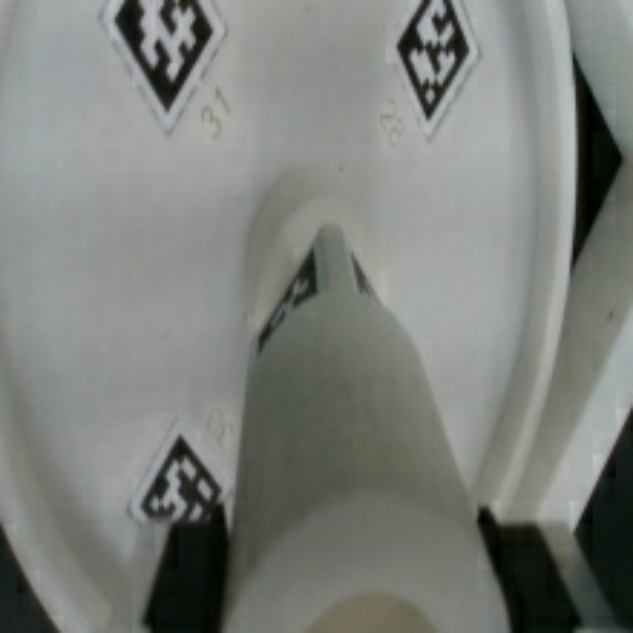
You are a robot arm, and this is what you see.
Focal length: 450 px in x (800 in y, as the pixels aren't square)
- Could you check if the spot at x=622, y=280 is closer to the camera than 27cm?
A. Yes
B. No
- A
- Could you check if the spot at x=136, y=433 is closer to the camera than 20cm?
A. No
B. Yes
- B
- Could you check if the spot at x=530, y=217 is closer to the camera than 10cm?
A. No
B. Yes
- A
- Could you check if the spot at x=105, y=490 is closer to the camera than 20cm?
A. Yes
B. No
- A
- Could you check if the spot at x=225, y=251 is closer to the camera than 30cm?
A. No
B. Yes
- B
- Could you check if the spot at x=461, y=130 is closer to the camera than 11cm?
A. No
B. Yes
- A
